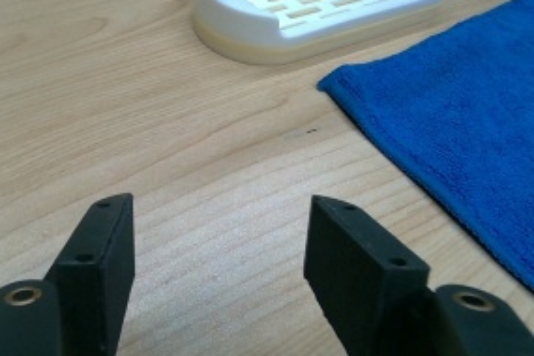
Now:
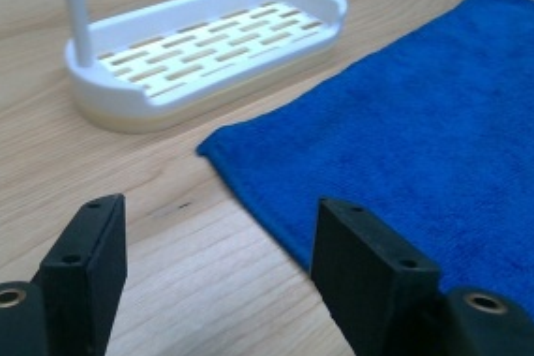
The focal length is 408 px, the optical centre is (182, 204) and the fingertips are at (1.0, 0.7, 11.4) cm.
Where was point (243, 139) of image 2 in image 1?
[363, 77]
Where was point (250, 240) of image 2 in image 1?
[376, 166]
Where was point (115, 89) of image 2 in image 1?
[251, 15]
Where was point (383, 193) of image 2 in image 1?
[497, 139]
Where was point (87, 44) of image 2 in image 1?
out of view
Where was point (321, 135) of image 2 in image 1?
[435, 83]
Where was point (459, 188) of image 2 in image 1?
out of view
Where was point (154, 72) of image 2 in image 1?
[275, 9]
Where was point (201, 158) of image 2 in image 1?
[321, 92]
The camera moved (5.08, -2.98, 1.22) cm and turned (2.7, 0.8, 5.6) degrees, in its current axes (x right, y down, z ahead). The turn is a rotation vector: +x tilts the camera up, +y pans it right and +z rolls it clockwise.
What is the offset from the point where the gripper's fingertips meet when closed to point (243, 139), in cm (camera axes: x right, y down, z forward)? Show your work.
Match in image 1: (363, 77)
Lens distortion: small
Corrected for the turn = (363, 77) rotated by (-2.7, -0.8, -5.6) degrees = (342, 82)
Parallax in x = 342 - 243 = 99 px
Pixels from centre = 342 - 182 = 160 px
Depth = (focal length · move right - pixels from centre · move ahead) / parallax = (408 · 5.08 - 160 · 1.22) / 99 = (2072.64 - 195.2) / 99 = 1877.44 / 99 = 19.0 cm
Right of the camera = (x - centre x) · depth / focal length = (243 - 182) · 19.0 / 408 = 2.8 cm
Down from the camera = (y - centre y) · depth / focal length = (139 - 204) · 19.0 / 408 = -3.0 cm
From the fingertips = (right, down, depth) - fingertips = (2.8, -3.0, 19.0) - (1.0, 0.7, 11.4) = (1.8, -3.7, 7.6) cm
If I closed now, would that point be between the fingertips? no
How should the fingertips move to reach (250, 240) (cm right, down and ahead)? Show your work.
Match in image 1: (376, 166)
Lens distortion: small
Corrected for the turn = (376, 166) rotated by (-2.7, -0.8, -5.6) degrees = (365, 167)
Parallax in x = 365 - 250 = 115 px
Pixels from centre = 365 - 182 = 183 px
Depth = (focal length · move right - pixels from centre · move ahead) / parallax = (408 · 5.08 - 183 · 1.22) / 115 = (2072.64 - 223.26) / 115 = 1849.38 / 115 = 16.1 cm
Right of the camera = (x - centre x) · depth / focal length = (250 - 182) · 16.1 / 408 = 2.7 cm
Down from the camera = (y - centre y) · depth / focal length = (240 - 204) · 16.1 / 408 = 1.4 cm
From the fingertips = (right, down, depth) - fingertips = (2.7, 1.4, 16.1) - (1.0, 0.7, 11.4) = (1.7, 0.7, 4.7) cm
If I closed now, would that point be between the fingertips? no
